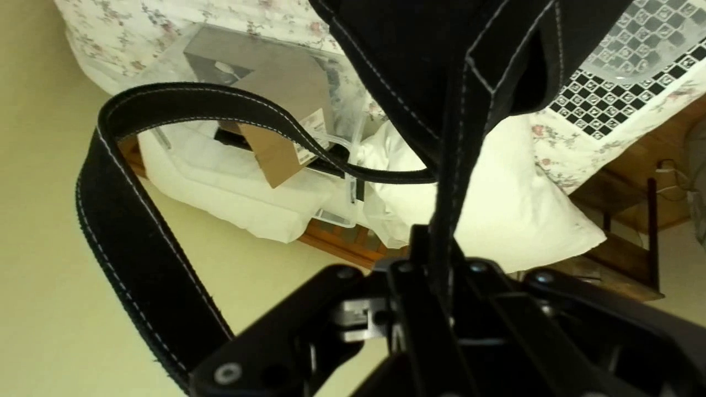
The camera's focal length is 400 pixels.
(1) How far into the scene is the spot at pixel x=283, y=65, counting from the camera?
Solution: 0.924 meters
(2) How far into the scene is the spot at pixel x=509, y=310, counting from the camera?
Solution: 0.098 meters
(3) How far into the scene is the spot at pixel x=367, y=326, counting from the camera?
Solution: 0.122 meters
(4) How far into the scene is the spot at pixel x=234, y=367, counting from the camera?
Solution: 0.086 meters
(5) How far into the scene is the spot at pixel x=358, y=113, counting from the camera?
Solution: 0.966 meters
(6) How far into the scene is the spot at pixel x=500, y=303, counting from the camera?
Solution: 0.101 meters
